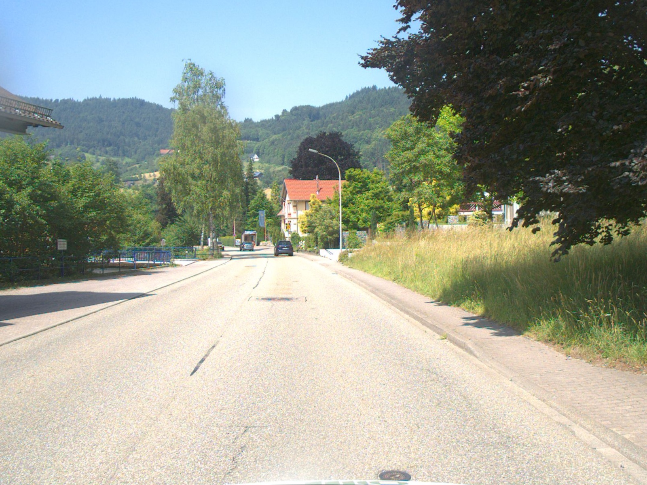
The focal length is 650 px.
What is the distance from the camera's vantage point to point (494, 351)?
8712mm

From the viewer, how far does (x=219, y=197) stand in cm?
6089

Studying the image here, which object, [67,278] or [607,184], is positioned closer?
[607,184]

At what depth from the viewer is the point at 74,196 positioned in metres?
34.1

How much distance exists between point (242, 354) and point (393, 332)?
3.18 meters

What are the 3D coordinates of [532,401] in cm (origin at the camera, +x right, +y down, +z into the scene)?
(199, 145, 624)

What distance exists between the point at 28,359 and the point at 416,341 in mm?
5578

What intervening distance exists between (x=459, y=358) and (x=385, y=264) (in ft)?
58.1

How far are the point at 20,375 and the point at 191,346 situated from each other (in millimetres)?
2413

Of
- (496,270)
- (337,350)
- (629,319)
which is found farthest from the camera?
(496,270)

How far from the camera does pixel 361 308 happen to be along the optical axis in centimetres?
1490

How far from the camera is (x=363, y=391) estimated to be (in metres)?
6.79

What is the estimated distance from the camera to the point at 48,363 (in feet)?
28.5

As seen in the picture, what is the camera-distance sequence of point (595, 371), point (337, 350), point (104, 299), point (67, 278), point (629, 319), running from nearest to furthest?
point (595, 371) < point (629, 319) < point (337, 350) < point (104, 299) < point (67, 278)

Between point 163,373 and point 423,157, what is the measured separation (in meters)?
32.9

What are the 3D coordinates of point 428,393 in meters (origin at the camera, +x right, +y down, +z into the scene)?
(1.06, 1.45, 6.61)

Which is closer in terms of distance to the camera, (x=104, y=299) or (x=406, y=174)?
(x=104, y=299)

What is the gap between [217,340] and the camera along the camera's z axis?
9.97 metres

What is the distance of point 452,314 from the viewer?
12.5m

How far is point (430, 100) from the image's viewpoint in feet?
38.5

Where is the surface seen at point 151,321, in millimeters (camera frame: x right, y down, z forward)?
(-3429, 1493, 12980)

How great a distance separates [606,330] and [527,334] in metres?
1.81
